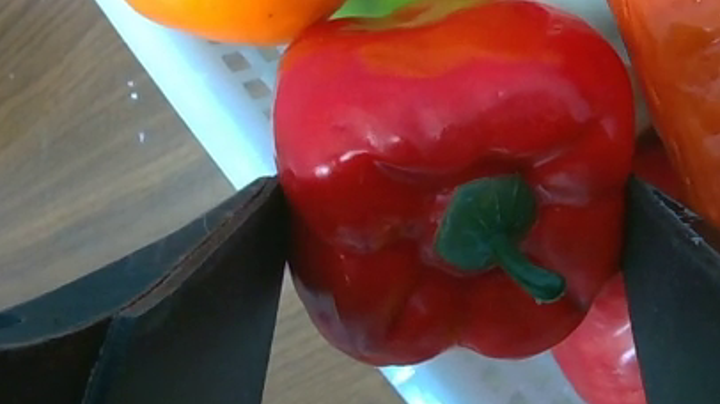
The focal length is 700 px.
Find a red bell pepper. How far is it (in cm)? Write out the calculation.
Position in the image: (456, 130)
Edges: (284, 187), (627, 166)
Size in pixels = sqrt((627 - 284)^2 + (187 - 166)^2) = 344 px
True size ≈ 6.1 cm
Depth = focal length * true size / size in pixels = 700 * 6.1 / 344 = 12.4 cm
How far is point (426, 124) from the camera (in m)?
0.114
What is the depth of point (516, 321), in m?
0.133
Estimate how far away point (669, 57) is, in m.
0.118
